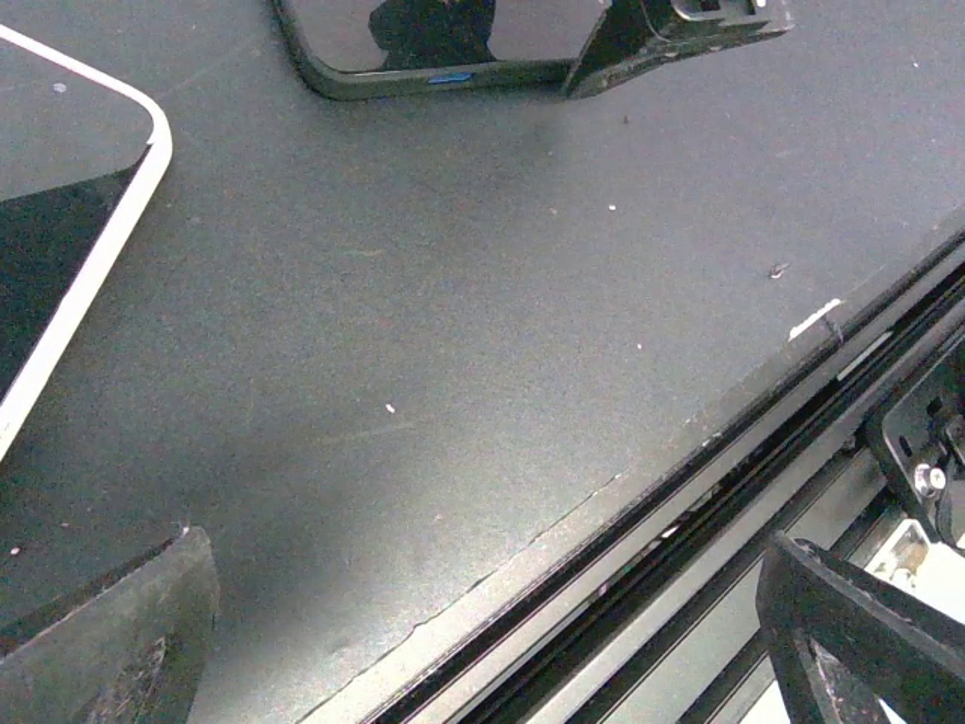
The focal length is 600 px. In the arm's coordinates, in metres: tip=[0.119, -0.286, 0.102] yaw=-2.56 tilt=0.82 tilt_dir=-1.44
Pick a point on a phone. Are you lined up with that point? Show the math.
Phone: at (85, 150)
Going straight down, the gripper lands at: (355, 552)
Offset right in the picture ≈ -0.086 m
Offset up in the picture ≈ 0.108 m
Picture right, in the arm's axes = (cos(yaw), sin(yaw)) = (cos(-2.56), sin(-2.56)) = (-0.836, -0.549)
Picture up, in the arm's axes = (-sin(yaw), cos(yaw)) = (0.549, -0.836)
Move = offset right × picture right + offset up × picture up = -0.086 × (-0.836, -0.549) + 0.108 × (0.549, -0.836) = (0.131, -0.043) m
New position = tip + move = (0.119, -0.286) + (0.131, -0.043) = (0.250, -0.329) m
Distance to move = √(0.131² + (-0.043)²) = 0.138 m
Lined up (within 0.02 m)? 0.138 ≥ 0.02, so no
